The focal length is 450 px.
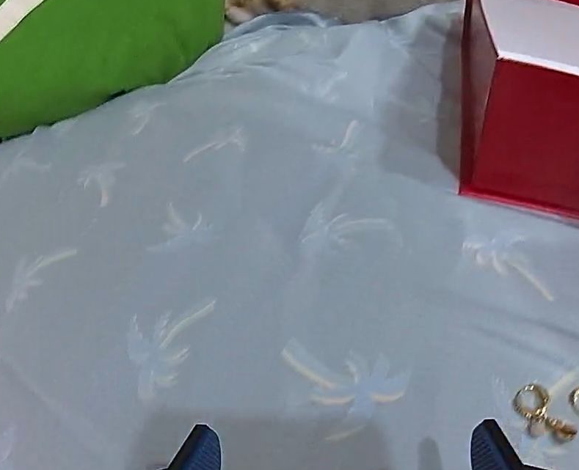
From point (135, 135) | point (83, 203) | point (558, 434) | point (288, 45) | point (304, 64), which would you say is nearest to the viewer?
point (558, 434)

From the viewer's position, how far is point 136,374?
0.579 feet

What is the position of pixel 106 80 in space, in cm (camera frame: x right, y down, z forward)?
(-18.1, -15.6, 40.3)

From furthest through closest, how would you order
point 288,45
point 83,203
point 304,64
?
point 288,45 → point 304,64 → point 83,203

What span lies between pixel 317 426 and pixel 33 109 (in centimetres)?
38.7

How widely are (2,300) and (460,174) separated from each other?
0.284 meters

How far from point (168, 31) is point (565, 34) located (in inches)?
15.78

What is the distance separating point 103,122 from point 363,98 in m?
0.223

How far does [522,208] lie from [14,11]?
45.5cm

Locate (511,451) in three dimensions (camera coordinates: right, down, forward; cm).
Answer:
(5.1, 4.9, 8.7)

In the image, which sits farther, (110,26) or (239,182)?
(110,26)

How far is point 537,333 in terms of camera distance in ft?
0.580

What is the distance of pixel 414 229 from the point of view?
0.234m

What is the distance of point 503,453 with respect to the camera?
0.086 metres

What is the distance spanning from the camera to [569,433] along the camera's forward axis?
137mm

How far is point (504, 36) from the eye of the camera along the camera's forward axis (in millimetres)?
389

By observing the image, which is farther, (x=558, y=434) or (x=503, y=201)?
(x=503, y=201)

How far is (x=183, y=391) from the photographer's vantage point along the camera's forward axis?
169mm

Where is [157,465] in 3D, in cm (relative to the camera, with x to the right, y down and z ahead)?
(-5.1, 8.2, 14.5)

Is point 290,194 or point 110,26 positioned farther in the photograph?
point 110,26

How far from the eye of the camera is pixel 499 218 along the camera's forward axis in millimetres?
238

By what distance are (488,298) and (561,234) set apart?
7.7 centimetres

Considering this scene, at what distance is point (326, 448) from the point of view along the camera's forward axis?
147mm
